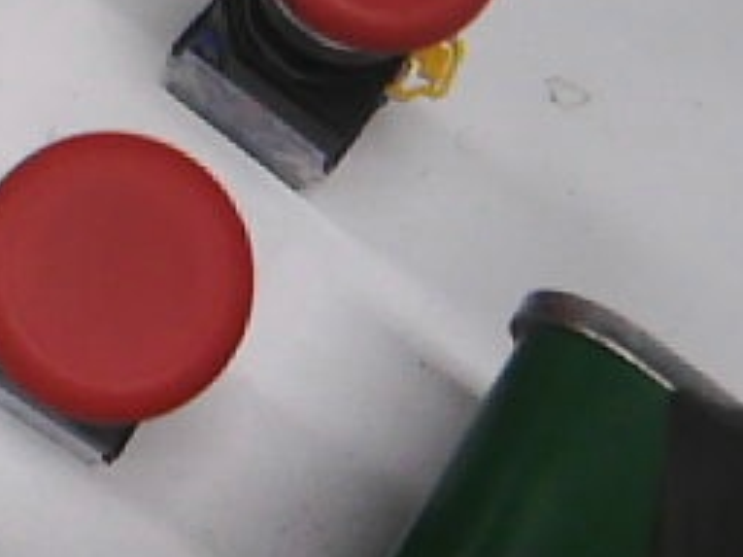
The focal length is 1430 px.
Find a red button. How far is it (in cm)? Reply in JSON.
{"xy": [112, 272], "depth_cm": 18.6}
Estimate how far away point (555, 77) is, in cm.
28.9
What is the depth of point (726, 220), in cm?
28.8
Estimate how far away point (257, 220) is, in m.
0.270
